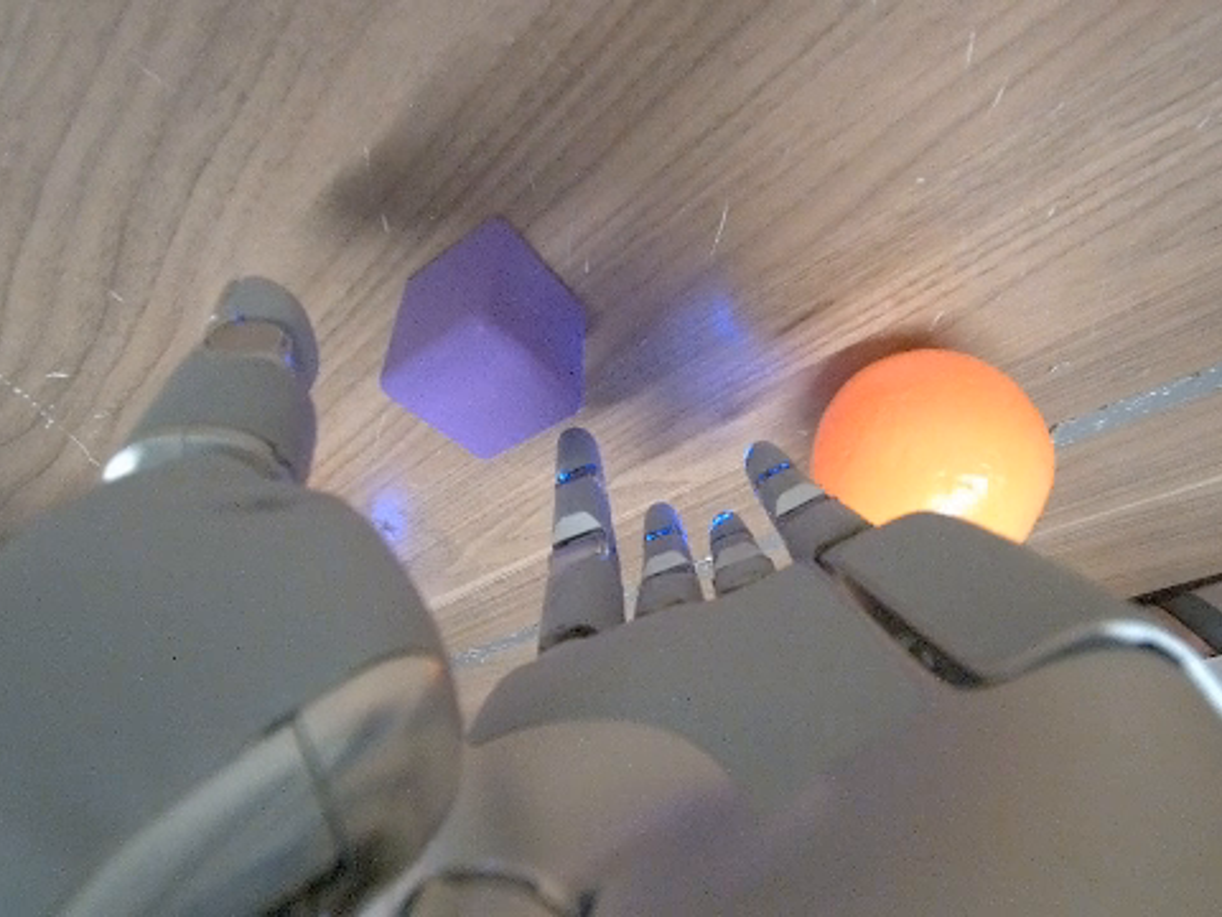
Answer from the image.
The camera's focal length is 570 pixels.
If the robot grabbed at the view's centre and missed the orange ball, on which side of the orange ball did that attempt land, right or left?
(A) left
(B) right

(A) left

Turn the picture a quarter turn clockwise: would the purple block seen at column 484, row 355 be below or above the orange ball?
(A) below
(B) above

(B) above

